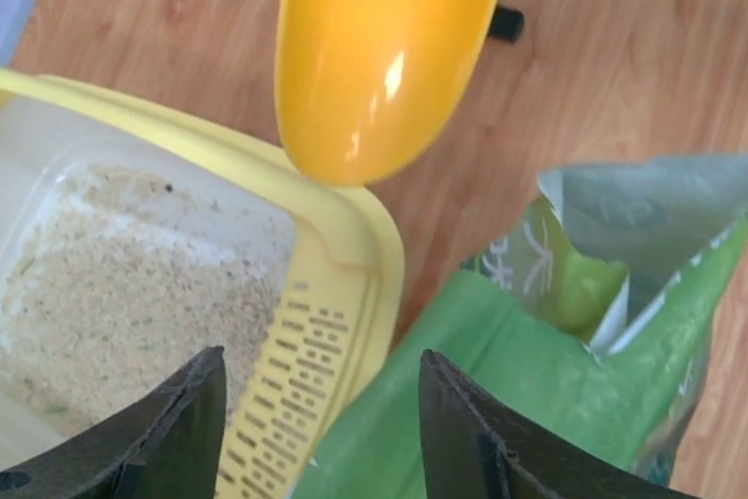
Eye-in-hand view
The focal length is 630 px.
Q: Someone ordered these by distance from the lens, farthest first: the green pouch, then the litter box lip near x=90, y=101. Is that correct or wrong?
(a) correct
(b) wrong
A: b
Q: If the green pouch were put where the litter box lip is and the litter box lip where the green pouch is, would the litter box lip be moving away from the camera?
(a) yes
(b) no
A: b
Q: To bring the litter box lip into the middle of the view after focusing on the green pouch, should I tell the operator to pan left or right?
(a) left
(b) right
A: a
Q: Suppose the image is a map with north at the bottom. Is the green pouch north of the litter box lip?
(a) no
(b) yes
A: b
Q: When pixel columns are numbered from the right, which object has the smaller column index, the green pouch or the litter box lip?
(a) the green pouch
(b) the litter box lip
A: a
